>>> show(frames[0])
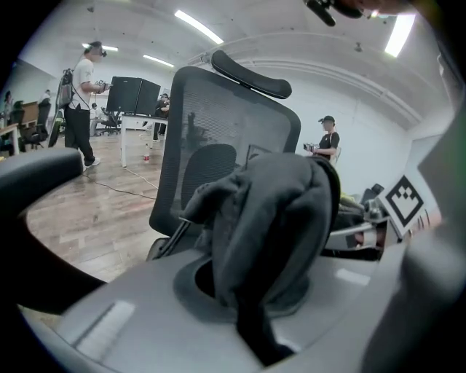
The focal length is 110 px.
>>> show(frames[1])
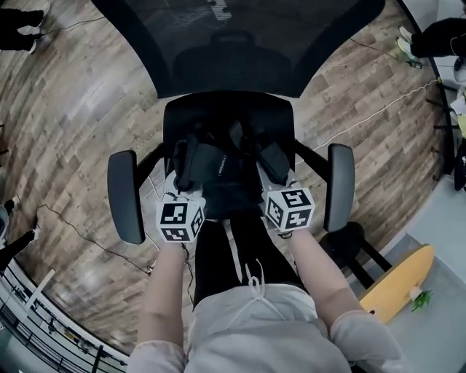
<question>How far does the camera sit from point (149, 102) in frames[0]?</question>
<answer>~111.6 cm</answer>
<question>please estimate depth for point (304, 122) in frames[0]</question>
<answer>~200.3 cm</answer>
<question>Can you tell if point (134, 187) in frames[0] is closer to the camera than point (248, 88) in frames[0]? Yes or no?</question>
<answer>no</answer>
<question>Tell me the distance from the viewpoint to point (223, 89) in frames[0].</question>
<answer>~31.1 cm</answer>
